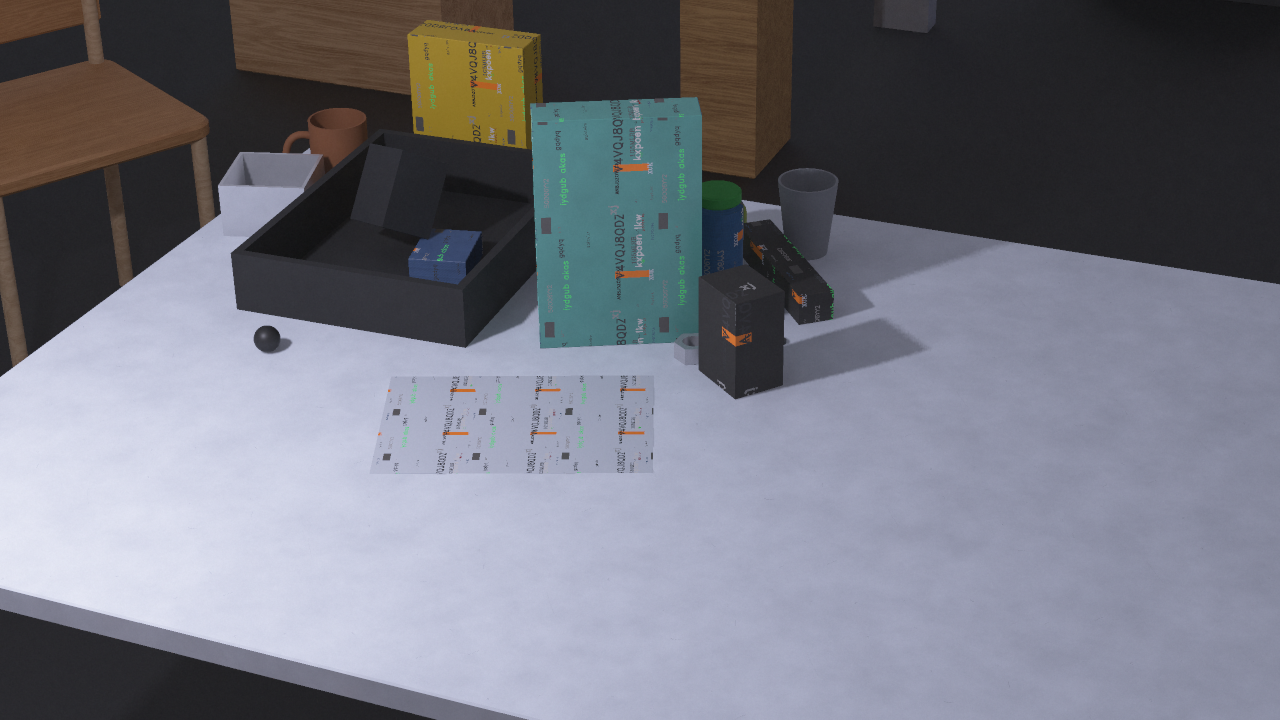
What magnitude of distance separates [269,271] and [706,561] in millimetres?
734

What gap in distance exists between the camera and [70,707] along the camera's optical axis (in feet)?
10.360

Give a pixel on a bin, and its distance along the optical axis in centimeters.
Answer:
(264, 188), 280.8 centimeters

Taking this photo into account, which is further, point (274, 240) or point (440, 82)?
point (440, 82)

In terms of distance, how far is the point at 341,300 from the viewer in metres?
2.605

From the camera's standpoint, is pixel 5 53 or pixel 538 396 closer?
pixel 538 396

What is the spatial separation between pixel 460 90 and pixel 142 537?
91.8cm

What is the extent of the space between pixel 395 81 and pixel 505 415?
112.88 inches

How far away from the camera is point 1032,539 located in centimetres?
220.7

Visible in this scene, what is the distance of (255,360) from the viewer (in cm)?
255.3

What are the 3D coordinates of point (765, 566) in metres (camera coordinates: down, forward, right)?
(0.202, 2.171, 0.122)

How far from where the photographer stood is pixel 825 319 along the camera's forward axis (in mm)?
2621

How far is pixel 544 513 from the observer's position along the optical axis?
225.9 cm

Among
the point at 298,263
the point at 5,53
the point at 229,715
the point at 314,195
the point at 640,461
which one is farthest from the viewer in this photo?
the point at 5,53

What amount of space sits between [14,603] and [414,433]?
1.526 feet

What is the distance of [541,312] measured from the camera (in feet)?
8.356

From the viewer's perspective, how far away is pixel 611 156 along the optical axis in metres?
2.461

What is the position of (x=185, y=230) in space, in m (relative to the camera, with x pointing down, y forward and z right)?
(-0.265, 4.551, -0.930)
